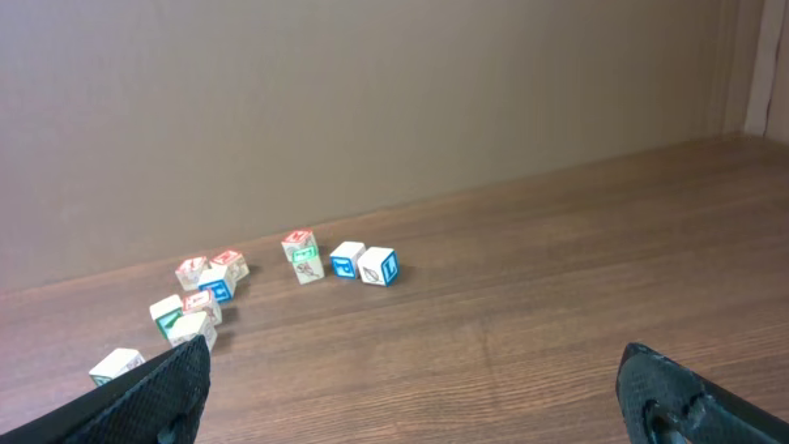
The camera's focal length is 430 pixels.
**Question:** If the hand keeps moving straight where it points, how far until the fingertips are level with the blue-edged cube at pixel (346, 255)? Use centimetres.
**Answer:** Looks like 33.9 centimetres.

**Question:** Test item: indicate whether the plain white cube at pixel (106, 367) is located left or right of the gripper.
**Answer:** The answer is left.

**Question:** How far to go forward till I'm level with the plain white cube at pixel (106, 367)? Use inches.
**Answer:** Roughly 8.2 inches ahead of the tips.

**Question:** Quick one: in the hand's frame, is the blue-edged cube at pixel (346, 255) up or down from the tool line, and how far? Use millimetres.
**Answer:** The up/down move of the end effector in its own frame that lines it up with the blue-edged cube at pixel (346, 255) is 175 millimetres down.

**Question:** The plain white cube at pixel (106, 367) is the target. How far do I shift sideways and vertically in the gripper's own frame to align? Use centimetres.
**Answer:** The gripper should go 27.8 centimetres to the left and 21.6 centimetres down.

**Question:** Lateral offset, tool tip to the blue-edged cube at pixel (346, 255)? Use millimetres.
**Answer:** From here, 78 millimetres to the left.

